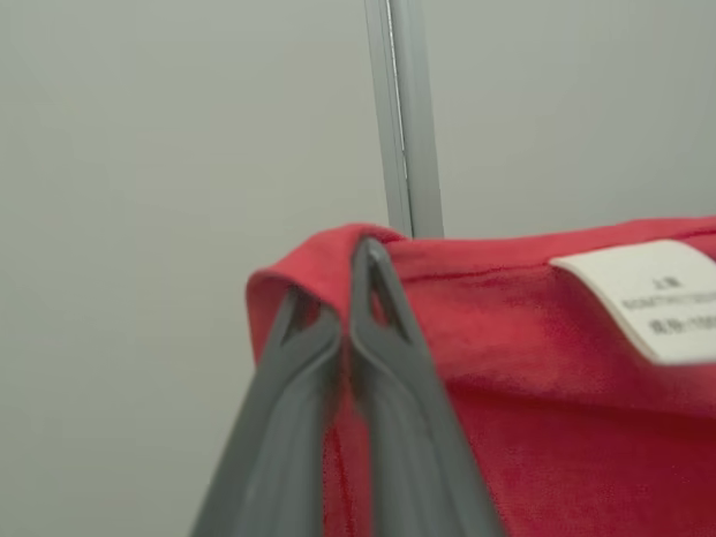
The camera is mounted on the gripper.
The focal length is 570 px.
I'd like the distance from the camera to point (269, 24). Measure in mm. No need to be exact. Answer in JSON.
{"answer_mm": 610}
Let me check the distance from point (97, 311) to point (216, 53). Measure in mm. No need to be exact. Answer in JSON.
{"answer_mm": 300}
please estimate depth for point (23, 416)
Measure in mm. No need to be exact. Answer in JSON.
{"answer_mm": 575}
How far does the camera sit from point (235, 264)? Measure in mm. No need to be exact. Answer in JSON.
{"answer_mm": 623}
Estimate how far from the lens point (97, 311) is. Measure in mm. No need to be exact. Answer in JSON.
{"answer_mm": 586}
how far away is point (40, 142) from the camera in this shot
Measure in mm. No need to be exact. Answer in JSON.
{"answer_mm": 553}
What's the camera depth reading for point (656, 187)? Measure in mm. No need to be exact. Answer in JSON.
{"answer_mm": 783}
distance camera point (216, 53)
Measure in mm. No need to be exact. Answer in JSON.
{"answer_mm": 595}
